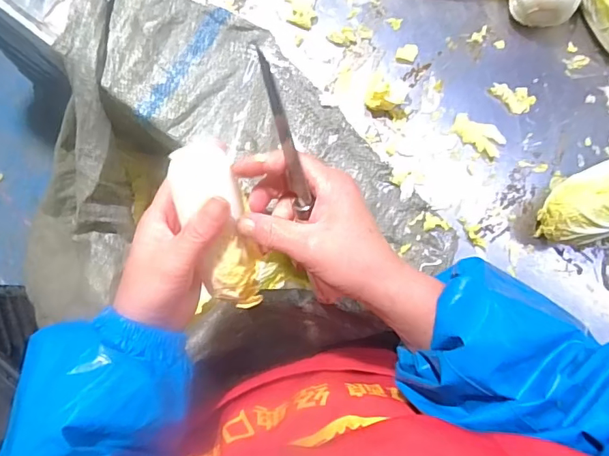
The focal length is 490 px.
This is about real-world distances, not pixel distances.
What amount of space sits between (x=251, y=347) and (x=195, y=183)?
0.882 feet

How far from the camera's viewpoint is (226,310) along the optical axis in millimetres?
544

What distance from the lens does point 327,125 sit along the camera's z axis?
0.530m

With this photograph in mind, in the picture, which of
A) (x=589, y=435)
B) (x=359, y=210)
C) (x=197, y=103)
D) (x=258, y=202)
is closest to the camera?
(x=589, y=435)

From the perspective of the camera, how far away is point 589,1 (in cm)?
53.3

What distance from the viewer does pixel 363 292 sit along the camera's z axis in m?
0.326

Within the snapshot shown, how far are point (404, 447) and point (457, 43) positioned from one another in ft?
1.517

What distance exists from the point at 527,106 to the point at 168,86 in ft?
1.295

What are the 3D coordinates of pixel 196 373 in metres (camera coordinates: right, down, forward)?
(-0.115, 0.155, 0.530)

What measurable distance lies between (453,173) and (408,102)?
0.092 meters

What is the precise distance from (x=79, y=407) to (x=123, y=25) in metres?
0.402

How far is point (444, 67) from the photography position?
1.798 feet

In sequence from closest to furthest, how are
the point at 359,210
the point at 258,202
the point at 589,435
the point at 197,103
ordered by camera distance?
the point at 589,435
the point at 359,210
the point at 258,202
the point at 197,103

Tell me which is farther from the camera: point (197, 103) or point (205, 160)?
point (197, 103)

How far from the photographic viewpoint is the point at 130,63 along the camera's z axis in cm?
51.5

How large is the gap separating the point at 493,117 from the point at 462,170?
2.81 inches

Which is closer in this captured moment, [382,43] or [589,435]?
[589,435]

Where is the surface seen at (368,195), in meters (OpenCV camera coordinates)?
(0.068, -0.034, 0.519)

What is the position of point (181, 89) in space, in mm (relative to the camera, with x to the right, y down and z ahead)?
(-129, -147, 521)

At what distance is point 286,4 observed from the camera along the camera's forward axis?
54.2 centimetres

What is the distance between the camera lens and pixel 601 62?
56.2cm

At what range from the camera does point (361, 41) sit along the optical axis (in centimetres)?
54.3
